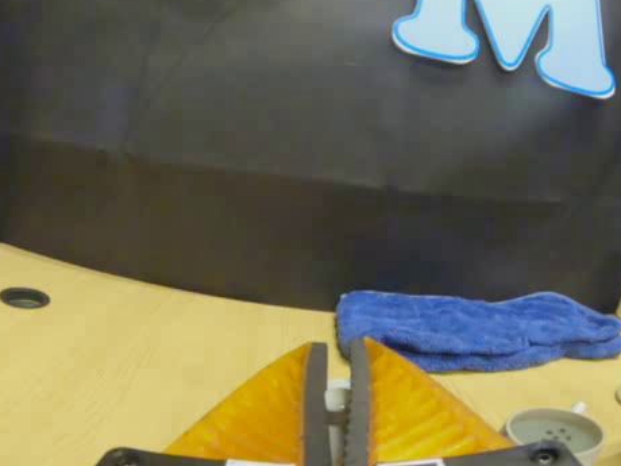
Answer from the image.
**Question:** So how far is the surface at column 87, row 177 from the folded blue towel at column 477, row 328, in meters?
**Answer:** 0.517 m

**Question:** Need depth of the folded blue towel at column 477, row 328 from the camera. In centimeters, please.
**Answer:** 46.7 cm

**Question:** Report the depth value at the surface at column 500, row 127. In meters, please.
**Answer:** 0.533 m

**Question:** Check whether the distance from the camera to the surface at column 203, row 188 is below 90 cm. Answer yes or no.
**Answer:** yes

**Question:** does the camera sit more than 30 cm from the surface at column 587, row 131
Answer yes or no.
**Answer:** yes

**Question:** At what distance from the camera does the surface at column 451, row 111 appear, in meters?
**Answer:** 0.522 m

